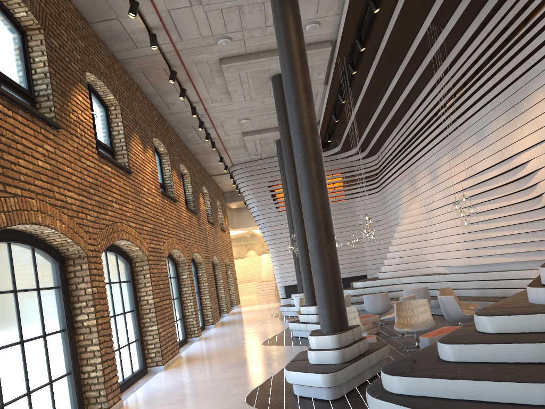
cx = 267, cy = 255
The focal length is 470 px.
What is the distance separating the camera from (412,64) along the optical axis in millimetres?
10174

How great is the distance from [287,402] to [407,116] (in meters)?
9.91

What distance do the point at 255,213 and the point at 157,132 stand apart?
8205 mm

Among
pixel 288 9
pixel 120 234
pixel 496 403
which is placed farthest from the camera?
pixel 120 234

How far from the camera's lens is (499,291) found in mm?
9680

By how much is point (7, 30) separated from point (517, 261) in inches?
360

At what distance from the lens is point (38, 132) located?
5.56 meters

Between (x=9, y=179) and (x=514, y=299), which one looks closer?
(x=9, y=179)

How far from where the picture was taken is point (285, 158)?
10.7m

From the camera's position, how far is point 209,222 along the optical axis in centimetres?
1845

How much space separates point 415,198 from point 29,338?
1071 centimetres

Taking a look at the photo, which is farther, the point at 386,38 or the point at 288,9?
the point at 386,38

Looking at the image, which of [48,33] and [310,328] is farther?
[310,328]

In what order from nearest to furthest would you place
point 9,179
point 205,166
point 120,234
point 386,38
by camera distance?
point 9,179, point 120,234, point 386,38, point 205,166

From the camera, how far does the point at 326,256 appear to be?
6.11m

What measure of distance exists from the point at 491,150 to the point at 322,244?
13.9 ft

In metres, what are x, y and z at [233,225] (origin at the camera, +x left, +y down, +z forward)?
(2.23, -2.00, 31.59)

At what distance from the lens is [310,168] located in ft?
20.2

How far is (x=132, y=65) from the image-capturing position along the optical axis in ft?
31.2

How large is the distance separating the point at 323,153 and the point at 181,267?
8431mm

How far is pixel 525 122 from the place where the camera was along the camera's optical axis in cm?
708

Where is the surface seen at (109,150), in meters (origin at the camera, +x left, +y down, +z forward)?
(2.92, -1.93, 8.69)

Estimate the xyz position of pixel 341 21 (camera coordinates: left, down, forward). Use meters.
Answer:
(-1.41, -4.41, 8.86)
